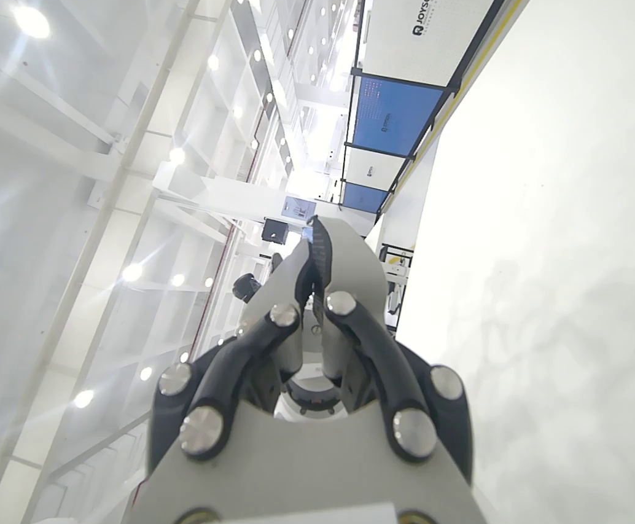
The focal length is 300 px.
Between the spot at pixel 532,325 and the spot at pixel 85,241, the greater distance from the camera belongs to the spot at pixel 85,241.
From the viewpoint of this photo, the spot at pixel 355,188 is 494.9 cm away.
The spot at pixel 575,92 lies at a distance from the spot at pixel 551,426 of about 26.9 cm.
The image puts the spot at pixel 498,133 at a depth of 35.5 cm.
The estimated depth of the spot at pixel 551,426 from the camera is 19.1 cm.
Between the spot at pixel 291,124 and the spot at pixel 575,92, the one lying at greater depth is the spot at pixel 291,124.
